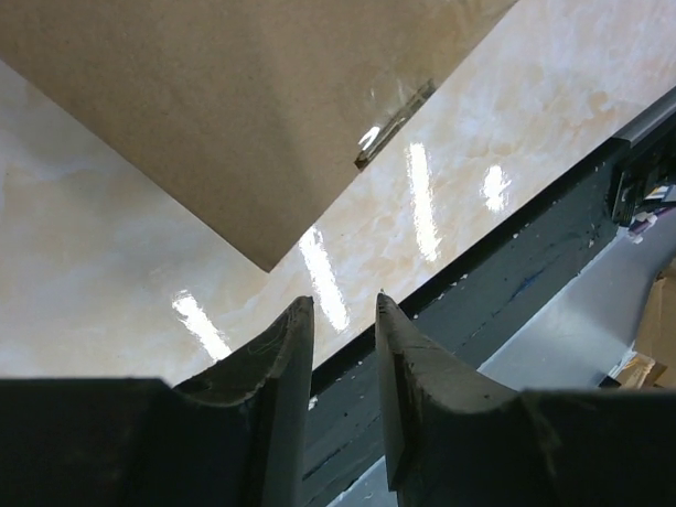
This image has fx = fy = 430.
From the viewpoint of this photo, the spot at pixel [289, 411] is 9.0 cm away.
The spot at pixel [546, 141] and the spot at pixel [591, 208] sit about 12.4 cm from each other.
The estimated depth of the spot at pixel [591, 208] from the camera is 36.6 cm.
